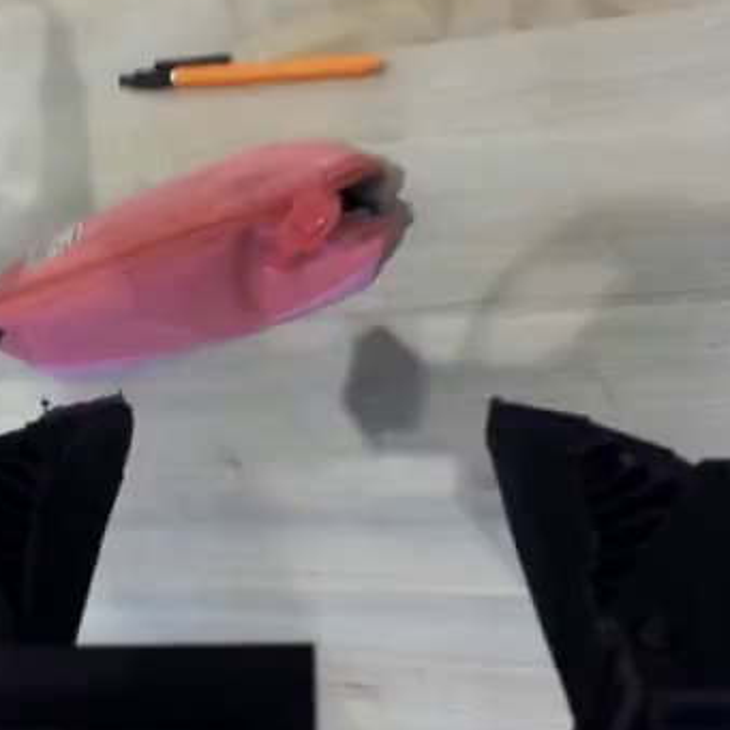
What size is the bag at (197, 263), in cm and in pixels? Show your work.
Real size ≈ 21.3 cm
Endpoints: (0, 342), (398, 183)
Apparent size = sqrt((398 - 0)^2 + (342 - 183)^2) = 429 px
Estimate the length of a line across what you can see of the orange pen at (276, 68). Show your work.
Real size ≈ 13.7 cm
Endpoints: (131, 74), (381, 64)
Apparent size = sqrt((381 - 131)^2 + (74 - 64)^2) = 250 px
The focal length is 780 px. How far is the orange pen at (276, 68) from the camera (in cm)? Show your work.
Distance = focal length * real size / apparent size = 780 * 13.7 / 250 = 42.7 cm
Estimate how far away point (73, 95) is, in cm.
44.8
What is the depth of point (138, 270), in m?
0.35
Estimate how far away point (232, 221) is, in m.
0.33
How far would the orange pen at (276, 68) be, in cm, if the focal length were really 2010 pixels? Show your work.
Distance = focal length * real size / apparent size = 2010 * 13.7 / 250 = 110.1 cm
